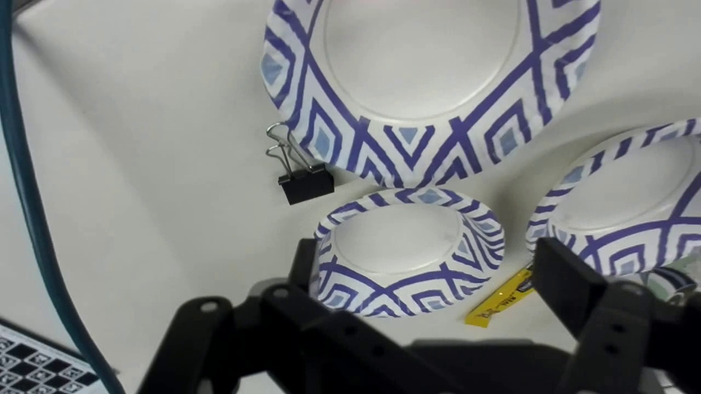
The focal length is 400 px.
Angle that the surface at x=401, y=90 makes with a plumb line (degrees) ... 90°
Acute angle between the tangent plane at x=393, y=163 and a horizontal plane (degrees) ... 65°
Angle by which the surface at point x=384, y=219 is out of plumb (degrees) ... 87°
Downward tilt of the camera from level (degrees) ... 46°
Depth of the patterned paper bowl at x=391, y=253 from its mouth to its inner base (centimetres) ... 3.5 centimetres
